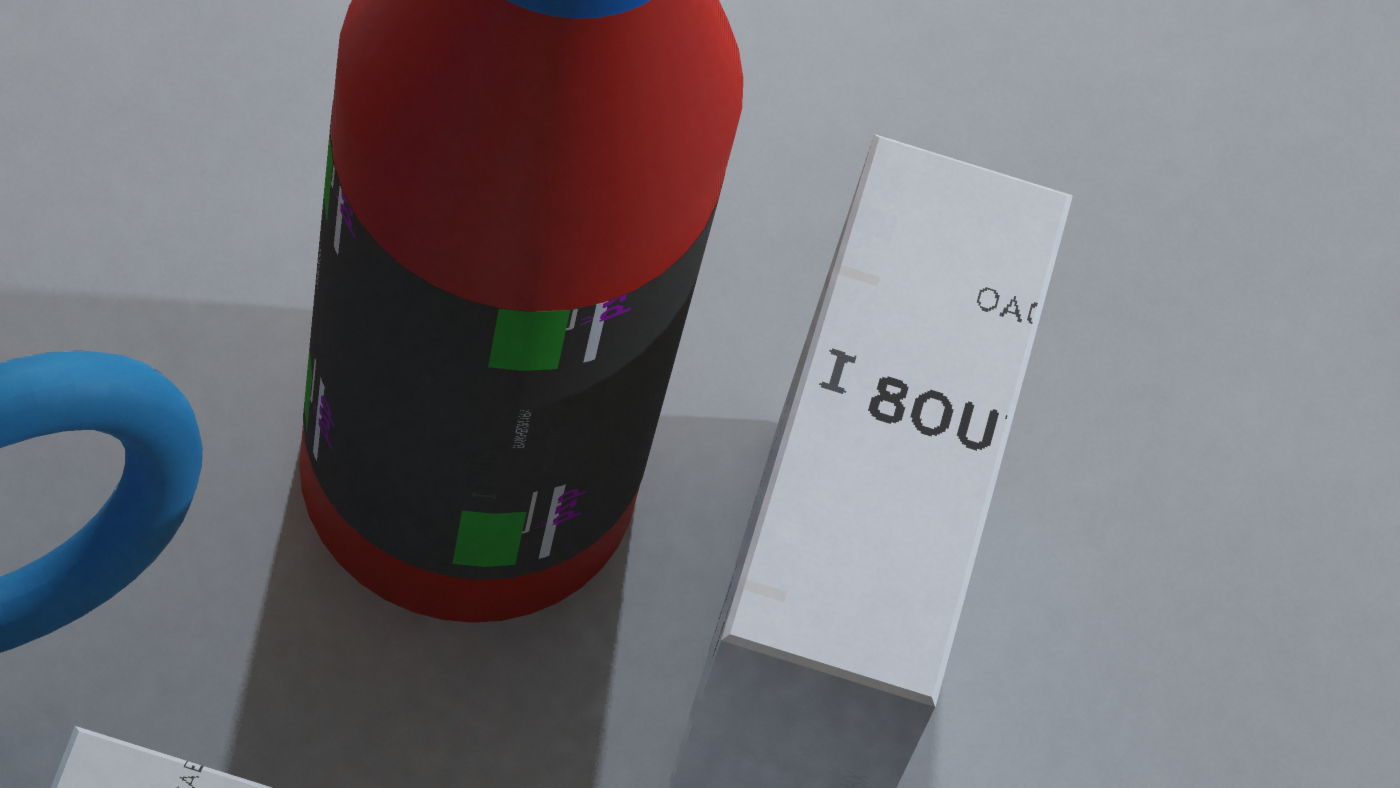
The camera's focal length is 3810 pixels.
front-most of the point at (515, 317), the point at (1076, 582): the point at (515, 317)
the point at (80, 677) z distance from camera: 21 inches
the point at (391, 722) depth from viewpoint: 21 inches
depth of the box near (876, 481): 19 inches
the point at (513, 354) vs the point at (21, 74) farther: the point at (21, 74)
